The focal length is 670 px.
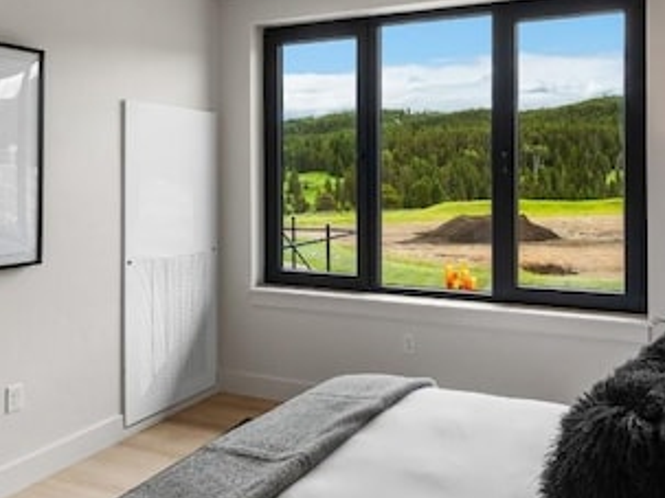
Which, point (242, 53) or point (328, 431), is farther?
point (242, 53)

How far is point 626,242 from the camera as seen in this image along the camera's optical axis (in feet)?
11.0

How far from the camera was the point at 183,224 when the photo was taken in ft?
13.1

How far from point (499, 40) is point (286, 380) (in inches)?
92.1

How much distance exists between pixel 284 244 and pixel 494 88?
1645 millimetres

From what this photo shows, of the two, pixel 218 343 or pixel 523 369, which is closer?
pixel 523 369

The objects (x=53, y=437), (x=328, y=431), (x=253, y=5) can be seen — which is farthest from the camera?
(x=253, y=5)

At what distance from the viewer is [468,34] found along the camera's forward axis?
11.9 feet

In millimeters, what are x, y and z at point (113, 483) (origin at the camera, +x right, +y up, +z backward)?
(-972, -1033, -3202)

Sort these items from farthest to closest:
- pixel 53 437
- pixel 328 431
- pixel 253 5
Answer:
pixel 253 5
pixel 53 437
pixel 328 431

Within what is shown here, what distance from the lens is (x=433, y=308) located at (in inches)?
146

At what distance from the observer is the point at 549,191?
3507 mm

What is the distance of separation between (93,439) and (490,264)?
2.22 m

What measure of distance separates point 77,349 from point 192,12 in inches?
79.1

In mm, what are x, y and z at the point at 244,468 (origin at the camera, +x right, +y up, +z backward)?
(-221, -557, -1824)

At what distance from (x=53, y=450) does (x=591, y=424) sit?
2751mm

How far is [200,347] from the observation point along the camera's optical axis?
4210mm

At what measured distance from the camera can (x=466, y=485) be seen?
1742 mm

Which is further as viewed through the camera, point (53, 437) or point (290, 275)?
point (290, 275)

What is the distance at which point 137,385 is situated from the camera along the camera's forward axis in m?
3.73

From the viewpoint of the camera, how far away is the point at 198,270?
13.6 feet

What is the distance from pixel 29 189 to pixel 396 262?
199 cm

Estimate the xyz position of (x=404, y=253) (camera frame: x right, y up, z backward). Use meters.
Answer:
(0.43, -0.02, -3.97)
